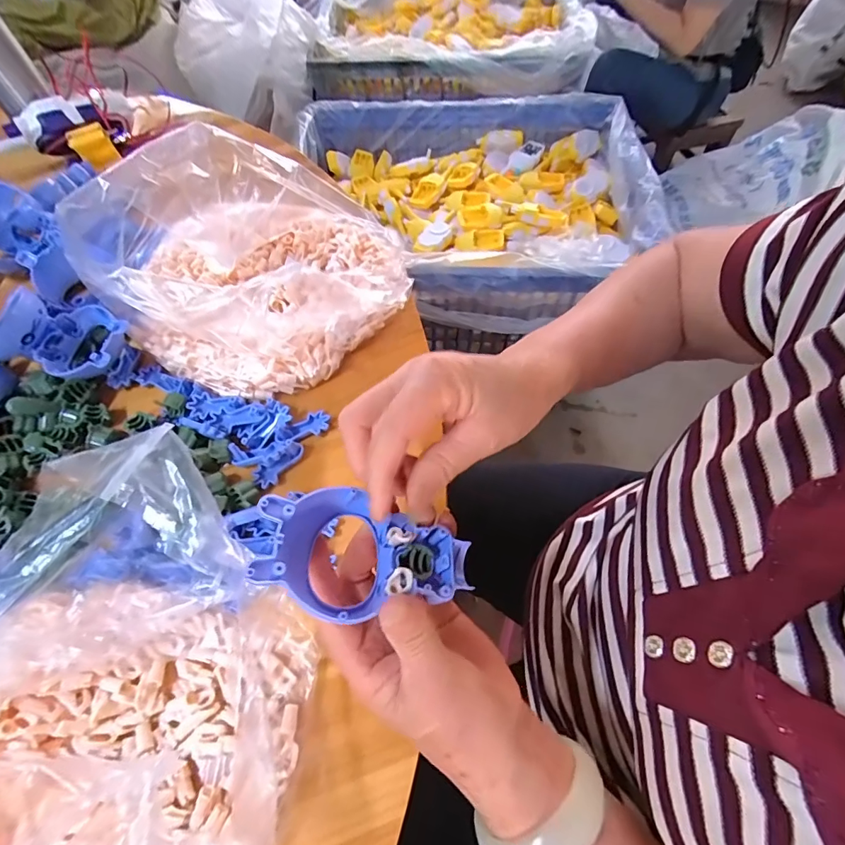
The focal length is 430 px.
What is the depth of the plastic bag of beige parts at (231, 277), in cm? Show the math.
Edge pixels: (127, 157), (338, 368)
Actual size ≈ 22.3 cm
Size in the image = √((338 - 127)² + (368 - 157)²) = 298 px
Distance = focal length · actual size / size in the image = 430 · 22.3 / 298 = 32.2 cm
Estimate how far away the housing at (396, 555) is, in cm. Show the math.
Edge pixels: (252, 562), (464, 560)
Actual size ≈ 10.0 cm
Size in the image = √((464 - 252)² + (562 - 560)²) = 212 px
Distance = focal length · actual size / size in the image = 430 · 10.0 / 212 = 20.3 cm
